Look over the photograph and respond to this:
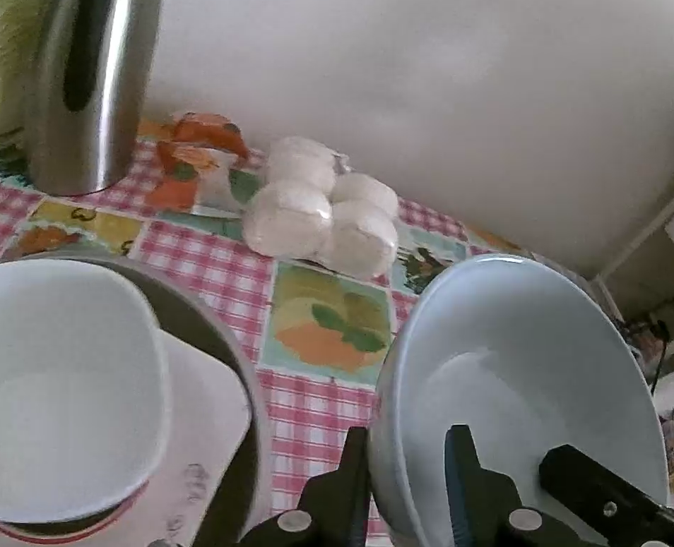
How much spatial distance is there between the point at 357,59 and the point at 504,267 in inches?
17.07

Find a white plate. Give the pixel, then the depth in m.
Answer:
(203,407), 0.228 m

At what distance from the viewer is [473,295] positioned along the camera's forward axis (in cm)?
13.5

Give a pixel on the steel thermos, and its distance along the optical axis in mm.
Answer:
[90, 53], 242 mm

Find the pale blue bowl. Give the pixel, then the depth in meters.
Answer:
(515, 378), 0.147 meters

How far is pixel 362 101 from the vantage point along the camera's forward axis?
51.9 cm

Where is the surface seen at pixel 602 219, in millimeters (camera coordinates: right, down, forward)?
(438, -103, 627)

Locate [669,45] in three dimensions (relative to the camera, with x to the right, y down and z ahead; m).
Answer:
(0.438, -0.345, 0.412)

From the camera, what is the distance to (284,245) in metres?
0.393

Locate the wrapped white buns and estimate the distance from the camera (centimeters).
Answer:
(323, 216), 37.5 centimeters

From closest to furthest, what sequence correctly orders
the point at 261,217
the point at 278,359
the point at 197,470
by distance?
the point at 197,470 < the point at 278,359 < the point at 261,217

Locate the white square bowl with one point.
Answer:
(37, 386)

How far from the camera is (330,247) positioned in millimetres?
398

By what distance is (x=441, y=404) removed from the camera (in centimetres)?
13.4

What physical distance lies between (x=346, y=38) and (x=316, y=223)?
0.252 meters

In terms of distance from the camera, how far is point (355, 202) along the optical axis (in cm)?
40.0

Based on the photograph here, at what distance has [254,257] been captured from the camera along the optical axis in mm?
398

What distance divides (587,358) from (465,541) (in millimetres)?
104

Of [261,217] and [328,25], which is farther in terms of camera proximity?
[328,25]

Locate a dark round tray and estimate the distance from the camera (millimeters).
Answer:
(234, 355), 251 millimeters

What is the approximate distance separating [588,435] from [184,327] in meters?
0.230

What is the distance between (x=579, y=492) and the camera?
0.113m

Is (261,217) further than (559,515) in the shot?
Yes
